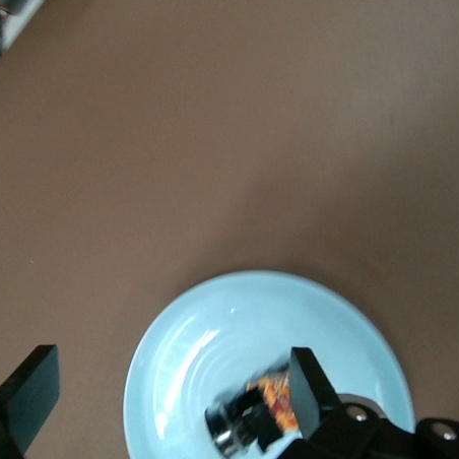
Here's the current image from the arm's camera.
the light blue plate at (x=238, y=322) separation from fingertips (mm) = 118
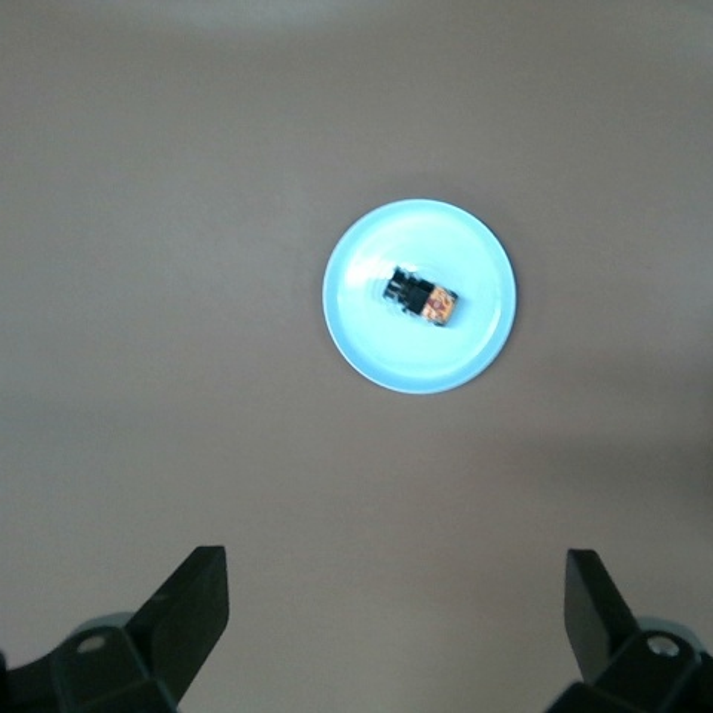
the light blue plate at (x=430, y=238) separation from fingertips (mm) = 437
